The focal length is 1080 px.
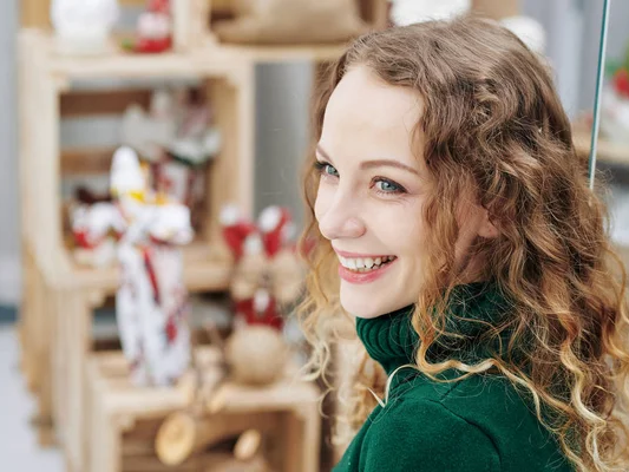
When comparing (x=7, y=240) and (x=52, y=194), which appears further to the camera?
(x=7, y=240)

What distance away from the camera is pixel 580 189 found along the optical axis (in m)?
0.87

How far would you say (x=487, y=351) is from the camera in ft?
2.67

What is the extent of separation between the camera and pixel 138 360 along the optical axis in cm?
198

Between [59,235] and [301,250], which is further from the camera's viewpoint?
[59,235]

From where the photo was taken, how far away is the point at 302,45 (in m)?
2.27

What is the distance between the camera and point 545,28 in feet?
6.77

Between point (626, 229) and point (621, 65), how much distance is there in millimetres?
239

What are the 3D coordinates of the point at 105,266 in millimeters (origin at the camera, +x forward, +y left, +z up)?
(2168, 419, -60)

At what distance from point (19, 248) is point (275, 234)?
1381 mm

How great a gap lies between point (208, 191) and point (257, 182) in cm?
22

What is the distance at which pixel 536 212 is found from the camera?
2.72ft

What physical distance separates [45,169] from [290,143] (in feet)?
2.28

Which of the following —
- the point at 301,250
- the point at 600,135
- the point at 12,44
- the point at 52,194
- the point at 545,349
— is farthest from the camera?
the point at 12,44

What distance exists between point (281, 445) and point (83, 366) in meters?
0.44

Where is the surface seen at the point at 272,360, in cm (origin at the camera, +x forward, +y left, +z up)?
(196, 8, -23)

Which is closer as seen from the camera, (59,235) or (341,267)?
(341,267)

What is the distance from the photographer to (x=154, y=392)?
6.45 ft

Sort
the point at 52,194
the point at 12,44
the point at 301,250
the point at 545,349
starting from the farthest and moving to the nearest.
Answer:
the point at 12,44 → the point at 52,194 → the point at 301,250 → the point at 545,349

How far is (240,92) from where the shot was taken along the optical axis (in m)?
2.19

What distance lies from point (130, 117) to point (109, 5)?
28cm

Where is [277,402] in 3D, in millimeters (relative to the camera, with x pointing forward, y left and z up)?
(1979, 67, -306)

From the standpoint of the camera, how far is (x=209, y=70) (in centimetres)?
216
